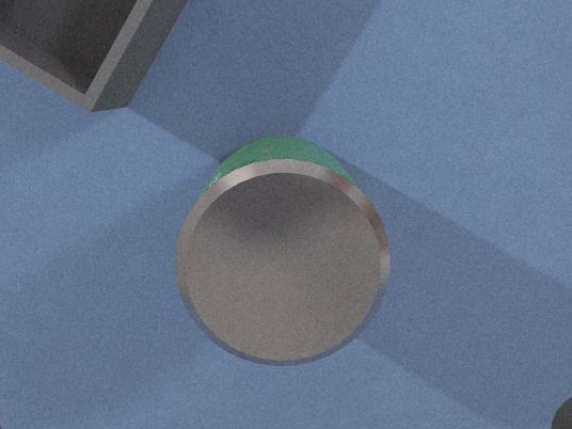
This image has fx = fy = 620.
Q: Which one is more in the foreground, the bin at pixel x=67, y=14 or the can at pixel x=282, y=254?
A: Pretty sure it's the can.
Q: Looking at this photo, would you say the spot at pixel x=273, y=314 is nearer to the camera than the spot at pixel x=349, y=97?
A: Yes.
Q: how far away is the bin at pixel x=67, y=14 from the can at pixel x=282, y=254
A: I get 17.0 cm.
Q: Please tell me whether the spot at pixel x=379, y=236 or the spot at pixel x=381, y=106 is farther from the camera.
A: The more distant is the spot at pixel x=381, y=106.
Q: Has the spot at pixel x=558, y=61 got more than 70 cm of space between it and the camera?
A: No.
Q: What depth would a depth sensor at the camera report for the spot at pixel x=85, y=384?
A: It's 33.4 cm away.
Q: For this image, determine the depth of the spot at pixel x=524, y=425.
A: Roughly 34.4 cm from the viewpoint.
